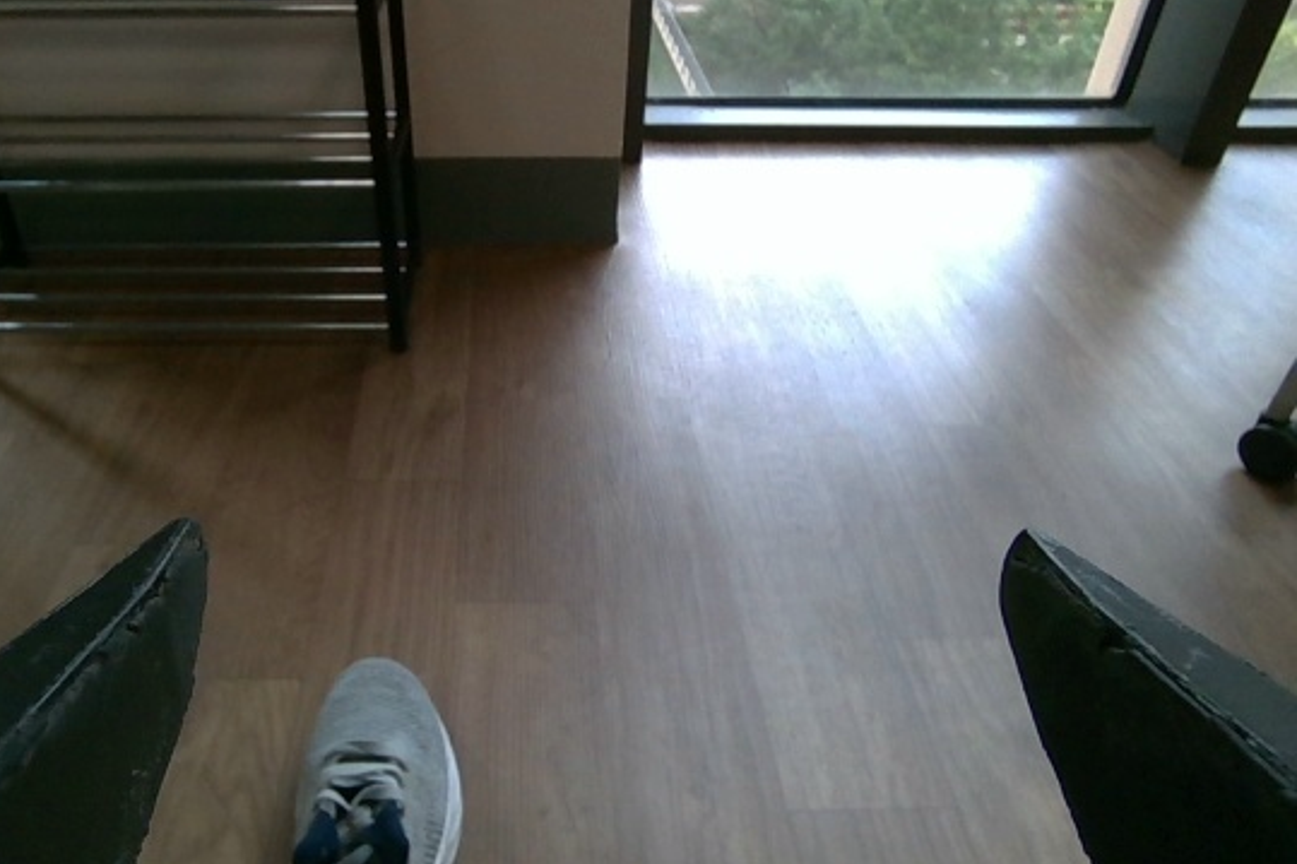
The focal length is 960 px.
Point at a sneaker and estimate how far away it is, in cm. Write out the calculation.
Pixel: (376, 797)
Opposite edges: (302, 777), (463, 792)
Span in pixels = √((463 - 302)² + (792 - 777)²) = 162 px
Actual span ≈ 9.9 cm
Depth = focal length × actual span / span in pixels = 960 × 9.9 / 162 = 58.7 cm
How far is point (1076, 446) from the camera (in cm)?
90.0
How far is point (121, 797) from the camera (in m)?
0.081
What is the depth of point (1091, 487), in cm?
85.4
